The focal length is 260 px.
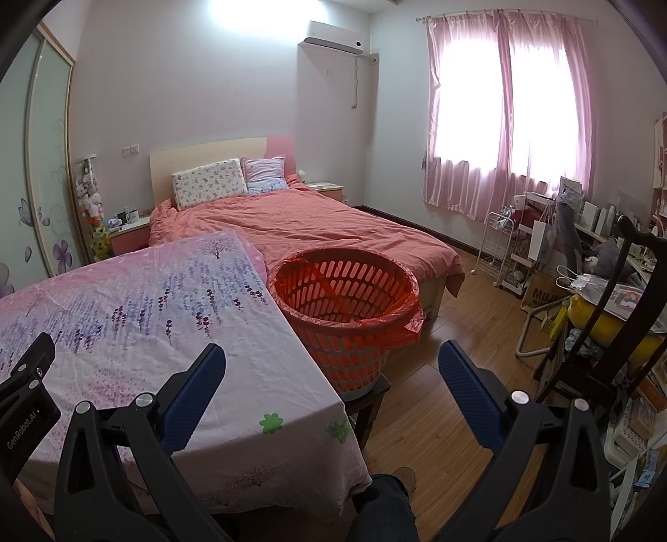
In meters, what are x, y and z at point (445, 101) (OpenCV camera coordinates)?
(1.120, -1.698, 1.973)

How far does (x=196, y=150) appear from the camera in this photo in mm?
1945

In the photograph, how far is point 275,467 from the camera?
0.208 meters

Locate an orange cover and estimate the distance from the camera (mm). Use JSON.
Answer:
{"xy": [317, 225], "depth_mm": 1506}

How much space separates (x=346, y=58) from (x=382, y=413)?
137.07 inches

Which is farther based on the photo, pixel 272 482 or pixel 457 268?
pixel 457 268

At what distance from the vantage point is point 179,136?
6.055 feet

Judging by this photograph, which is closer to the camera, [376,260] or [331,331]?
[331,331]

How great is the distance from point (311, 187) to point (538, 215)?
2096 millimetres

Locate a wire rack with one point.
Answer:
(496,246)

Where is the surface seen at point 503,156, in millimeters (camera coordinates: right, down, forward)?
(1443, -978, 1677)

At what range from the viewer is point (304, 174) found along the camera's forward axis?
2774 millimetres

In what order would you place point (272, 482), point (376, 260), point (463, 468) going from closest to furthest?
point (272, 482)
point (376, 260)
point (463, 468)

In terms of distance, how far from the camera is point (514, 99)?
140.1 cm

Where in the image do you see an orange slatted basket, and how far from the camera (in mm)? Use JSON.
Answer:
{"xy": [346, 300], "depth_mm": 627}

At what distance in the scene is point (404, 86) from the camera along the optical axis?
2.322 m

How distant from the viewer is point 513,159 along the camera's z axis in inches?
64.41

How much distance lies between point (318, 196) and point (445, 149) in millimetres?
1380

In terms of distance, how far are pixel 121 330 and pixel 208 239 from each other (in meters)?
0.363

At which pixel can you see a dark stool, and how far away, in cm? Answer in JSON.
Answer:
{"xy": [369, 400], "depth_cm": 52.8}

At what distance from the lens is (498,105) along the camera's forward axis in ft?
5.101
